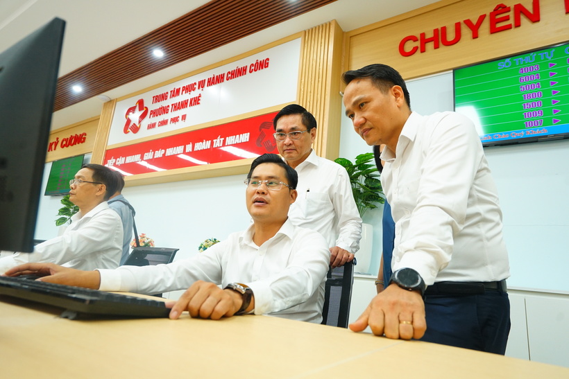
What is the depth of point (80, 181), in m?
1.599
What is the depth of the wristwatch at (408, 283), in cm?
59.3
